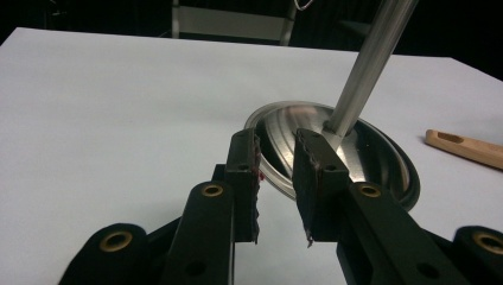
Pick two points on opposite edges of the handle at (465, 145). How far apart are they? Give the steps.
True span ≈ 2.0 cm
Edge pixels: (462, 156), (468, 137)
Apparent span = √((468 - 462)² + (156 - 137)²) = 20 px
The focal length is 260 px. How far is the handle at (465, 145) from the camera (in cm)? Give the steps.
Depth = focal length × true span / apparent span = 260 × 2.0 / 20 = 26.0 cm
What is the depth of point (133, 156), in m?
0.175
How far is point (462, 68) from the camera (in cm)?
55.1
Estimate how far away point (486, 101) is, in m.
0.405
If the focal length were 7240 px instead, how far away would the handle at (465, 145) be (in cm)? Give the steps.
Depth = focal length × true span / apparent span = 7240 × 2.0 / 20 = 724.0 cm
